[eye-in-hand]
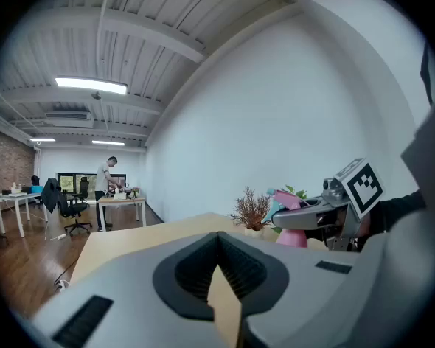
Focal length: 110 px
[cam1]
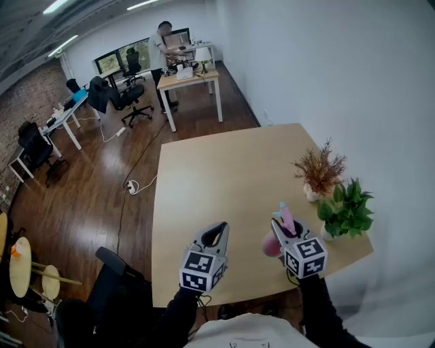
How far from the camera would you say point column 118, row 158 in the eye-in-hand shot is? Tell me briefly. Depth: 13.8ft.
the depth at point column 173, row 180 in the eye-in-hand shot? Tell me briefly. Its depth is about 6.6ft.
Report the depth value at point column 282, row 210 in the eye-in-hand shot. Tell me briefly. Around 0.6ft.
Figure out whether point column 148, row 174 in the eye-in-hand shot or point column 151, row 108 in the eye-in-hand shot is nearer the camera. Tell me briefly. Going with point column 151, row 108 in the eye-in-hand shot.
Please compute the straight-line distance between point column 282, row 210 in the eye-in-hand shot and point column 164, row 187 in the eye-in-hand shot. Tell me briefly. The distance is about 8.4ft.
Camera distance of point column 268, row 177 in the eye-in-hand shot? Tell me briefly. Depth: 2.6ft.
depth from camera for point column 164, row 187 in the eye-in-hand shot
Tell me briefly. Maybe 7.8ft.
